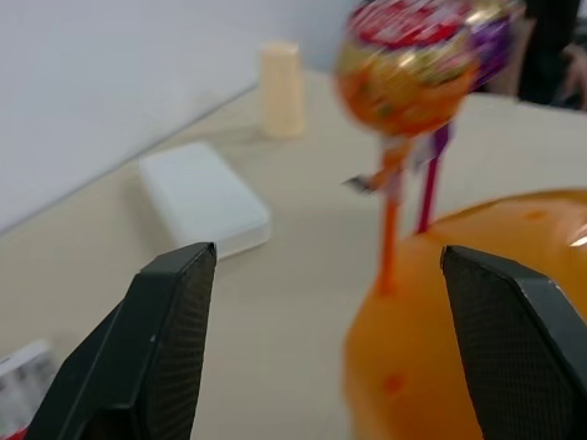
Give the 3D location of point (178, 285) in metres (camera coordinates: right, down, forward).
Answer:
(-0.018, 0.010, 0.075)

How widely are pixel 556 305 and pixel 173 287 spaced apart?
5.7 centimetres

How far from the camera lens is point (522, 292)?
0.072 metres

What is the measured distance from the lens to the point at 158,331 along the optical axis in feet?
0.217

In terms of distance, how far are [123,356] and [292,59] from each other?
2.045 ft

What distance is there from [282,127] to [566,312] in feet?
2.073

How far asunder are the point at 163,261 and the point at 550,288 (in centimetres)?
6.4

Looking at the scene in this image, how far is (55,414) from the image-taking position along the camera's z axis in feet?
0.192

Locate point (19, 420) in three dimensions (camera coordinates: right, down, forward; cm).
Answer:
(-17.7, 13.0, 31.1)

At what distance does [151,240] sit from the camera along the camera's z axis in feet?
1.606

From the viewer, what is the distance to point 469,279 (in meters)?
0.090

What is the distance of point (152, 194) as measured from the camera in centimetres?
53.8

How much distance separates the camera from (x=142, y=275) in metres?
0.078

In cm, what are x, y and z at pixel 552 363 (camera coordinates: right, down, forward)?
(3.4, 1.9, 6.2)

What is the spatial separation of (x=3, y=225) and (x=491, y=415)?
20.38 inches

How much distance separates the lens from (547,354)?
63 mm

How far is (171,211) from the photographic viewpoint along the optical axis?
0.494m
